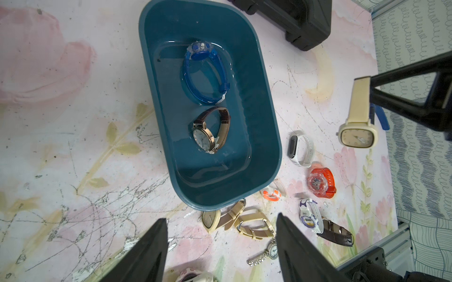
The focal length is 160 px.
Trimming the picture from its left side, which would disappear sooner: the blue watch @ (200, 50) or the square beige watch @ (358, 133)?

The blue watch

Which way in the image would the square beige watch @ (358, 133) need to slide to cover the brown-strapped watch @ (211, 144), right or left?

Left

